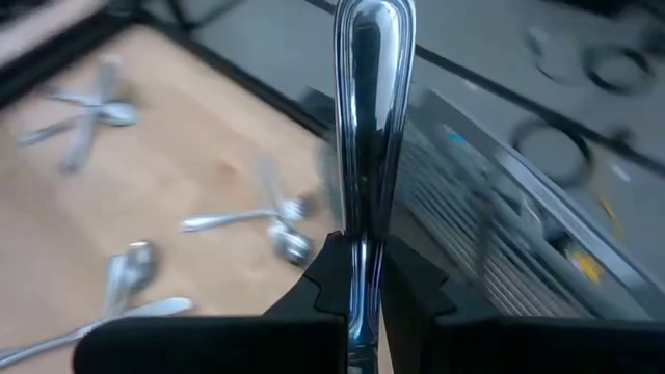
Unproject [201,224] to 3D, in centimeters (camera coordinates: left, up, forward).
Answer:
(17.1, -4.6, 43.1)

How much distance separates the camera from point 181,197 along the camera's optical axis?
1.481ft

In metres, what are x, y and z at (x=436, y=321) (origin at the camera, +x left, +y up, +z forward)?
(-0.017, -0.022, 0.057)

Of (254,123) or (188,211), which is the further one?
(254,123)

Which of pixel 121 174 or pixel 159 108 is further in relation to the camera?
pixel 159 108

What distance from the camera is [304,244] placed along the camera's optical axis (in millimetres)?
399

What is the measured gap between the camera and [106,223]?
17.22 inches

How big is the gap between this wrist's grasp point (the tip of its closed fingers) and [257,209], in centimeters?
34.9

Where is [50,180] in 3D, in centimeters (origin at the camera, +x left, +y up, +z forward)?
(40.2, 1.3, 47.1)

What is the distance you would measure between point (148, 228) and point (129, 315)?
0.108m

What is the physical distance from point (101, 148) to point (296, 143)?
0.292 m

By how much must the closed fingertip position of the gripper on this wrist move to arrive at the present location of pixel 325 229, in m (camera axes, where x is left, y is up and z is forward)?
(0.021, -0.031, 0.313)

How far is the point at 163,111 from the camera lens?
0.522m

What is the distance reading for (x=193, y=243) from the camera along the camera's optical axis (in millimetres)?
421

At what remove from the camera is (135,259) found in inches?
16.10

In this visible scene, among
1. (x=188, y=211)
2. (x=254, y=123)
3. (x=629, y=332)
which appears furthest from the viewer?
(x=254, y=123)

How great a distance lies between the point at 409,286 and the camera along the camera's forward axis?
0.070m

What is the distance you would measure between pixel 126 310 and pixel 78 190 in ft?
0.639

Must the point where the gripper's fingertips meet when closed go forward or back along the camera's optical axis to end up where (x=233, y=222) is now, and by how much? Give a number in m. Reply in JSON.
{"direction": "forward", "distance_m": 0.323}

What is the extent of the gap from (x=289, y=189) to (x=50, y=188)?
0.338 metres

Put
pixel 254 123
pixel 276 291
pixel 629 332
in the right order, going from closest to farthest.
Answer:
pixel 629 332
pixel 276 291
pixel 254 123

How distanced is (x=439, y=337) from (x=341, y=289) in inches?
0.83

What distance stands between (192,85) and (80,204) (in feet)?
0.786

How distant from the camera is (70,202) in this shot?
45.4 centimetres

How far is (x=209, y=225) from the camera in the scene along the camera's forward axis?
1.411ft

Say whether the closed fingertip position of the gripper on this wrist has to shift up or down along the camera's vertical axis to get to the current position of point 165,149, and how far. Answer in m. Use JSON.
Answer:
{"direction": "up", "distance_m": 0.077}

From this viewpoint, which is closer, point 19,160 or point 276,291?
point 276,291
